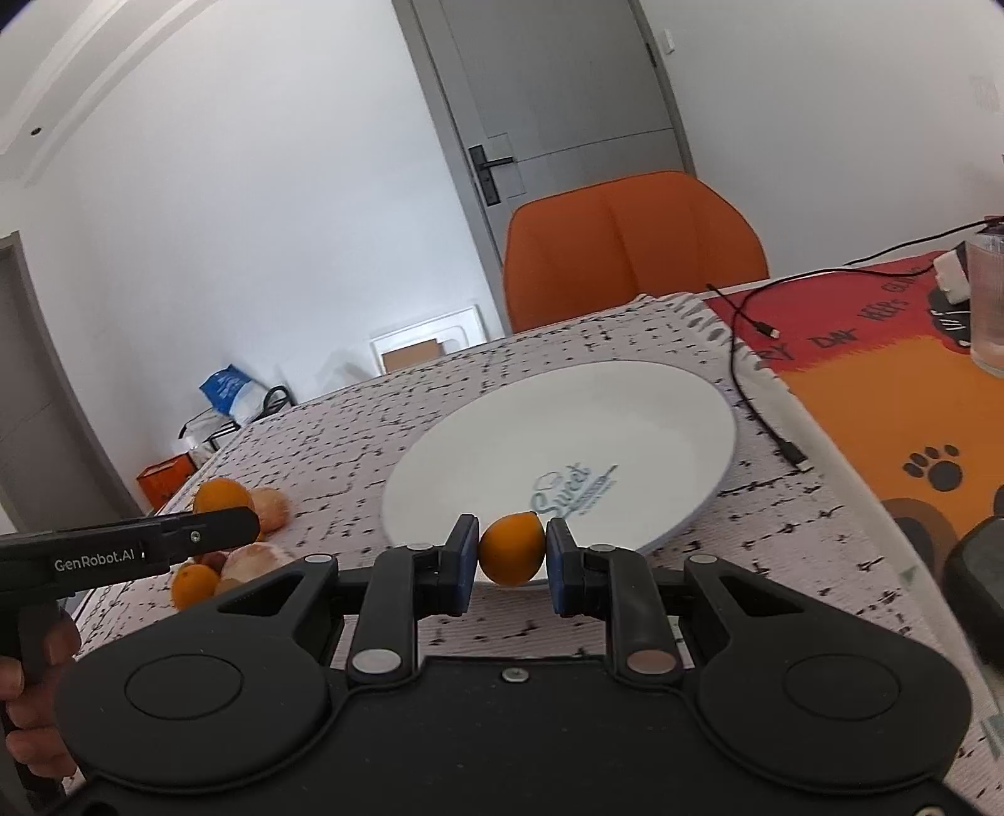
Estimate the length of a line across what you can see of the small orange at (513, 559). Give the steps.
Real size ≈ 2.0 cm
Edge pixels: (506, 516), (518, 585)
Size in the image = √((518 - 506)² + (585 - 516)²) = 70 px
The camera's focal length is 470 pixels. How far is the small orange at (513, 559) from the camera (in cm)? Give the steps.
Distance from the camera = focal length · real size / size in the image = 470 · 2.0 / 70 = 13.4 cm
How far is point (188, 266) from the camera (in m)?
1.699
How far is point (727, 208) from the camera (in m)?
0.723
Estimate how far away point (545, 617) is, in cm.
20.1
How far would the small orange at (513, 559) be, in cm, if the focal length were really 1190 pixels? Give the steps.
Distance from the camera = focal length · real size / size in the image = 1190 · 2.0 / 70 = 34.0 cm
